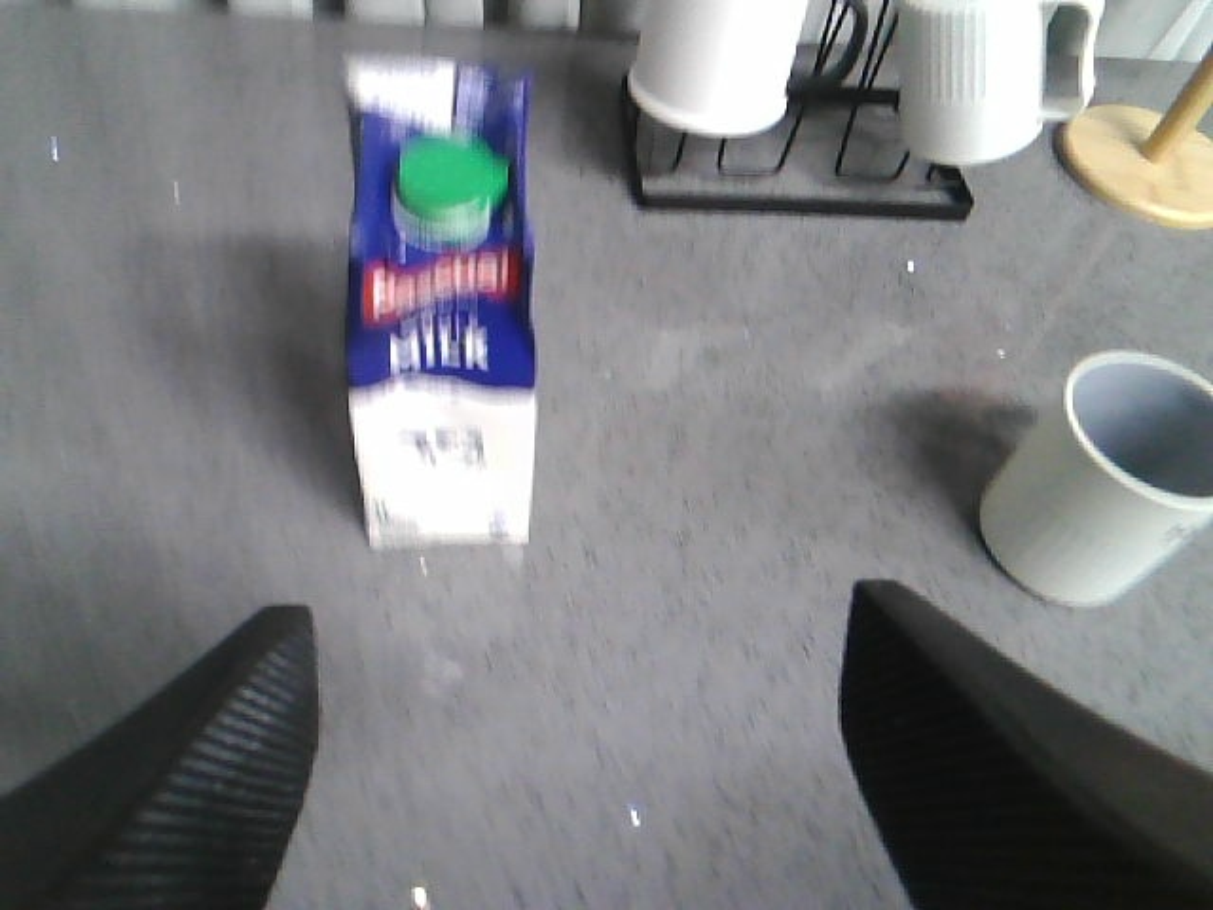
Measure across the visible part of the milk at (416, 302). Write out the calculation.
Actual size ~ 6.2 cm
Edge pixels: (347, 302), (531, 302)
Size in pixels = 531 - 347 = 184 px
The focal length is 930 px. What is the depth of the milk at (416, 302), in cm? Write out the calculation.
Depth = focal length * actual size / size in pixels = 930 * 6.2 / 184 = 31.3 cm
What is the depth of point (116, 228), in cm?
53.8
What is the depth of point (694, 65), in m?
0.510
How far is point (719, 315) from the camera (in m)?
0.554
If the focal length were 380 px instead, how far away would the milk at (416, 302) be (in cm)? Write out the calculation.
Depth = focal length * actual size / size in pixels = 380 * 6.2 / 184 = 12.8 cm
